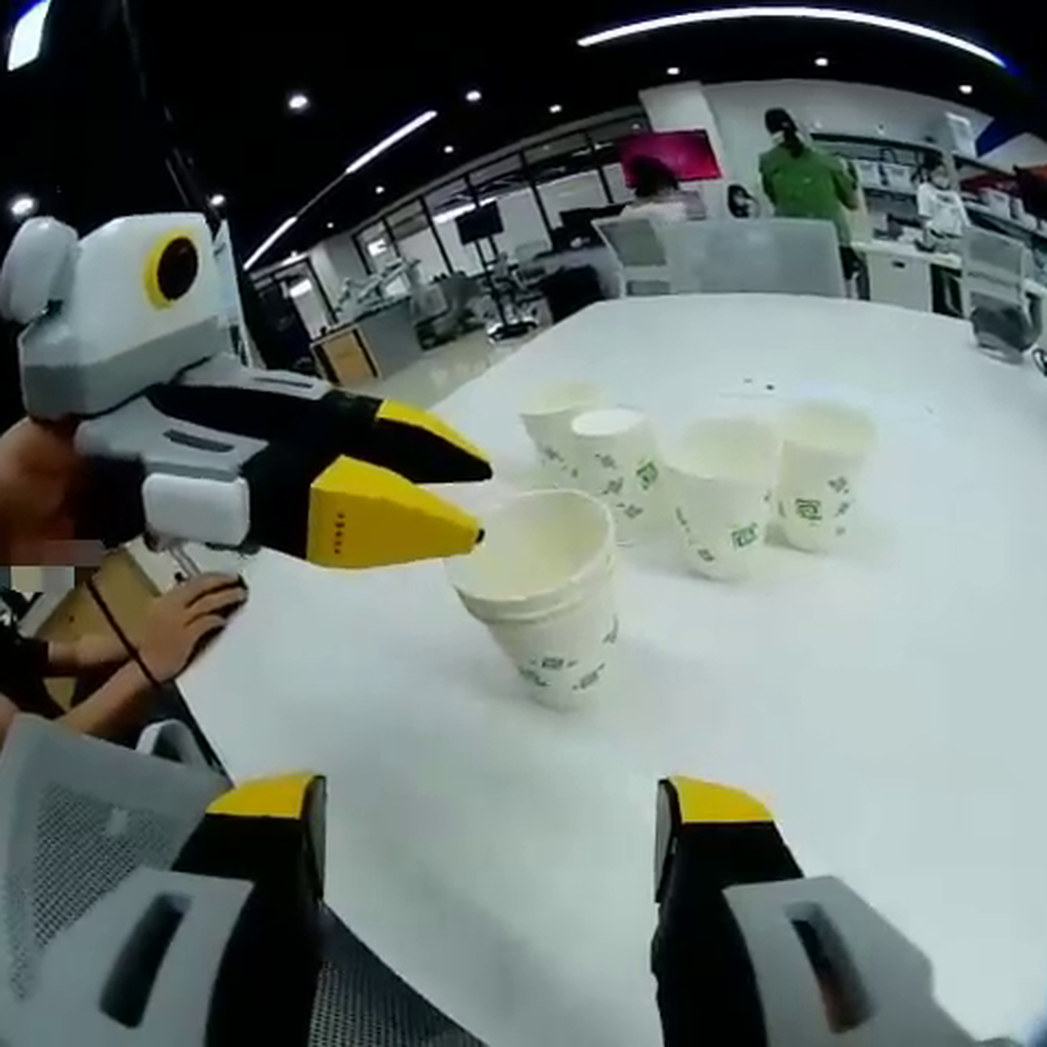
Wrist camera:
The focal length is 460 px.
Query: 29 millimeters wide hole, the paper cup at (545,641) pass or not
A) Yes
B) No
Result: B) No
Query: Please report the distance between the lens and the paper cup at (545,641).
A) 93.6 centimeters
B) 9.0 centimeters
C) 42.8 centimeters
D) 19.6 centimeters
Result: D) 19.6 centimeters
